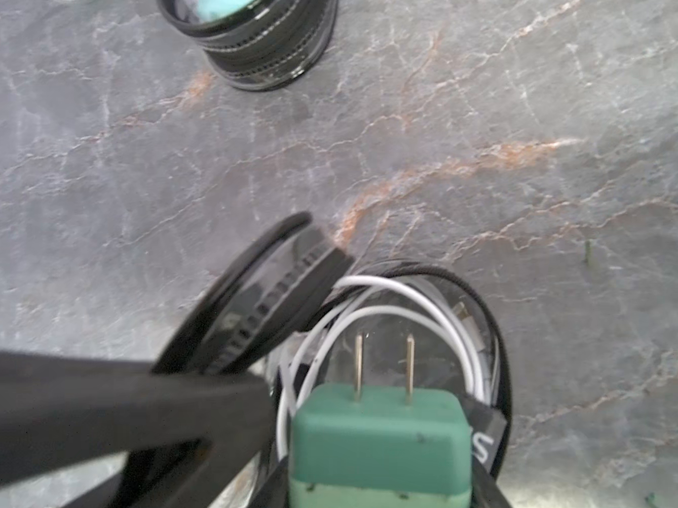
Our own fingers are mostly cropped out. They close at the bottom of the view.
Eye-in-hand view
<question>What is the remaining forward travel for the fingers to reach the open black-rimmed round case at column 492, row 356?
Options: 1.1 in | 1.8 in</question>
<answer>1.8 in</answer>
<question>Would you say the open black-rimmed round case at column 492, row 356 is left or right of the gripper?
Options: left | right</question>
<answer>right</answer>
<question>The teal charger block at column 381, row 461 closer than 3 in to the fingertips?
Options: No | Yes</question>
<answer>Yes</answer>
